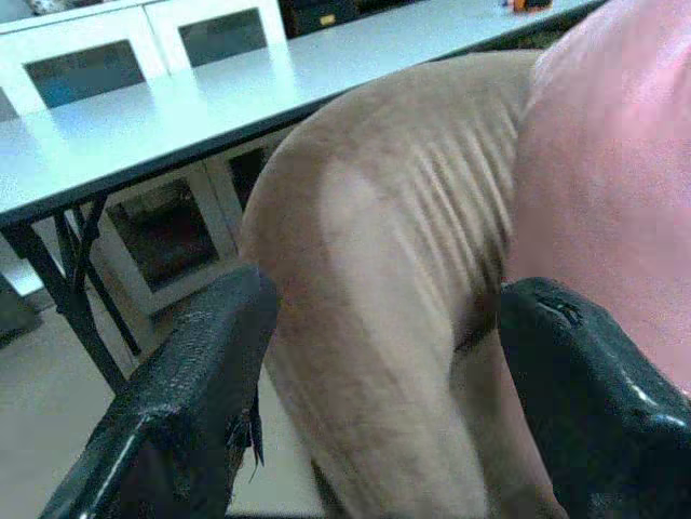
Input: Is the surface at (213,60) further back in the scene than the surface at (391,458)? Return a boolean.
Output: True
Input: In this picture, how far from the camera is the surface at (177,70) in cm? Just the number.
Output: 103.4
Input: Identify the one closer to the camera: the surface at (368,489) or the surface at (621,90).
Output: surface at (621,90)
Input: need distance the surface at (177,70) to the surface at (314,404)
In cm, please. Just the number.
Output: 96.7
